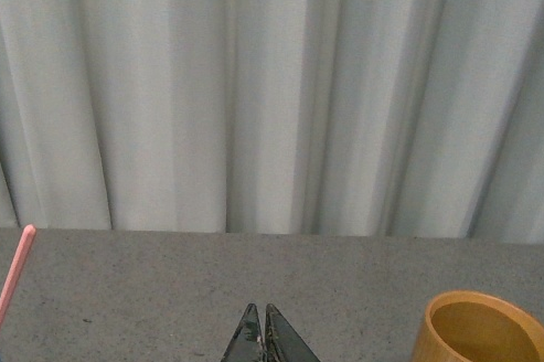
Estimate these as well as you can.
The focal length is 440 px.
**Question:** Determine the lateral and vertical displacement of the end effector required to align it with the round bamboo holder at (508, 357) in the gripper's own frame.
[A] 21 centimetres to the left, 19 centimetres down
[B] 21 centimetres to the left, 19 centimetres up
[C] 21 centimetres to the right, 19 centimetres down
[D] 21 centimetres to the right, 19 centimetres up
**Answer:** [C] 21 centimetres to the right, 19 centimetres down

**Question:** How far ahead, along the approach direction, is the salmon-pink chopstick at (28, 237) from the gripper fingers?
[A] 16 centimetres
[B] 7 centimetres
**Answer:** [A] 16 centimetres

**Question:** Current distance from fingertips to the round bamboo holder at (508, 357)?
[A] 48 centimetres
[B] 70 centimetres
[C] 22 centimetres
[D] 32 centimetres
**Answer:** [D] 32 centimetres

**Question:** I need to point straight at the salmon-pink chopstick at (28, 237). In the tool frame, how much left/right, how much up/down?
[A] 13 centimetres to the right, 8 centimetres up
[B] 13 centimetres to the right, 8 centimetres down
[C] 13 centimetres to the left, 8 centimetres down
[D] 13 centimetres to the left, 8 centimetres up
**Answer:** [C] 13 centimetres to the left, 8 centimetres down

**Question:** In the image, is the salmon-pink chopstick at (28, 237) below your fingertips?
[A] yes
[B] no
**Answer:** [B] no

